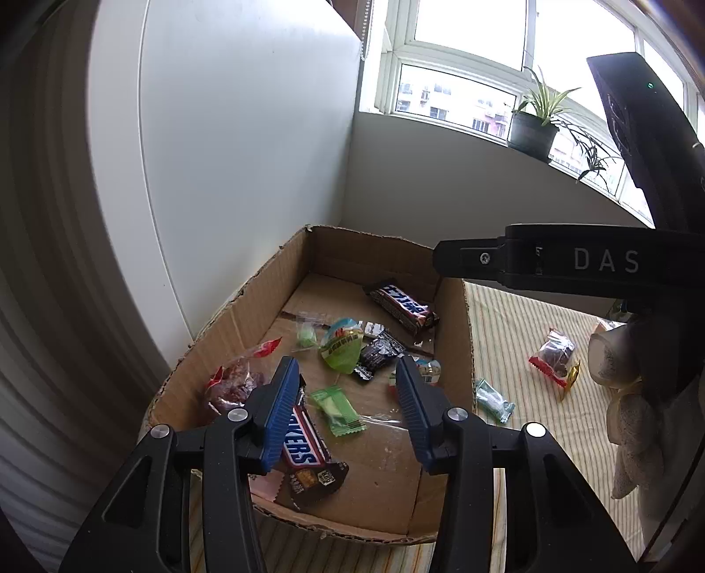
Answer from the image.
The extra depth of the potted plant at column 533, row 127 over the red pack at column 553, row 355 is 10 inches.
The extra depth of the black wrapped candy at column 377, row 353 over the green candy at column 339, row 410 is 2 inches.
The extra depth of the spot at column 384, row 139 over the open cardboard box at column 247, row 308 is 16 inches.
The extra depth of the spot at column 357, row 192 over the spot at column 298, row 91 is 17 inches.
